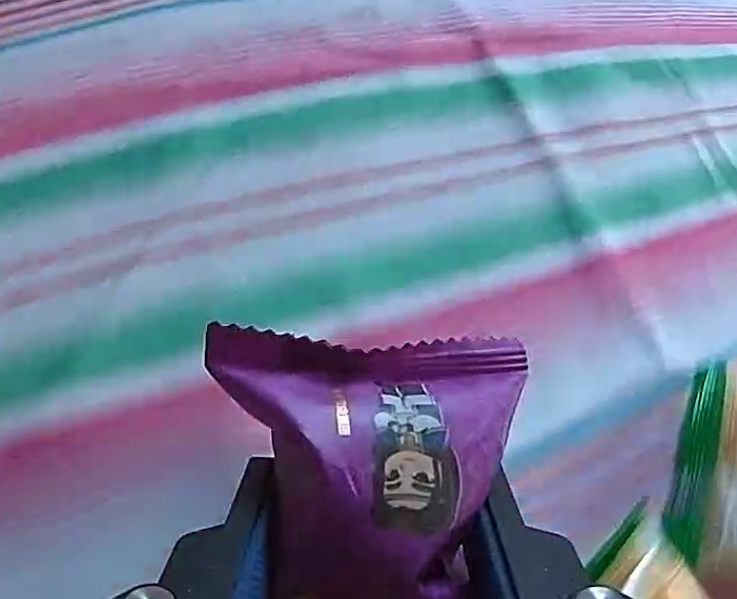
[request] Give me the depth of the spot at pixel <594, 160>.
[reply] It's roughly 188 millimetres from the lens.
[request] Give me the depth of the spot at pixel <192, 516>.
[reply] It's roughly 123 millimetres from the lens.
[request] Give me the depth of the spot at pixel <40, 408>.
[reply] It's roughly 124 millimetres from the lens.
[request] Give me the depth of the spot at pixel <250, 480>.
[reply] It's roughly 107 millimetres from the lens.
